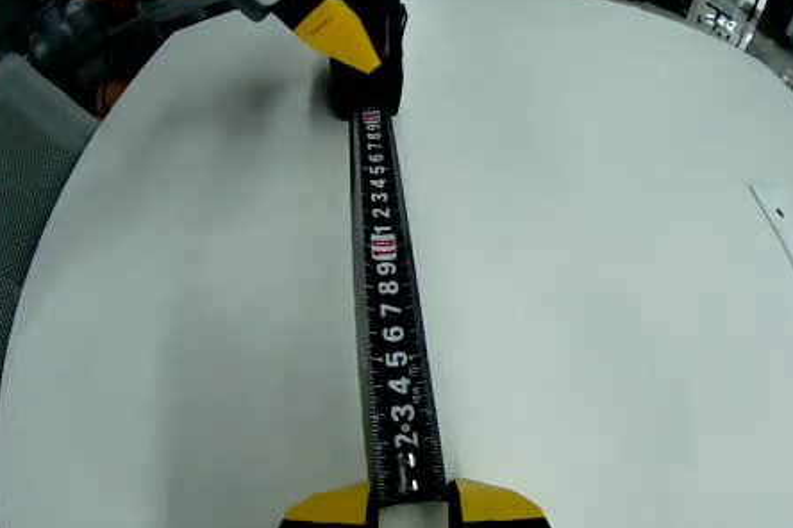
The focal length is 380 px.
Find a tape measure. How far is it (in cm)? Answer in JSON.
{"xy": [402, 436], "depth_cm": 11.9}
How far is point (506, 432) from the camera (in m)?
0.14
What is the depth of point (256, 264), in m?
0.17
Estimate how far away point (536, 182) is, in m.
0.19
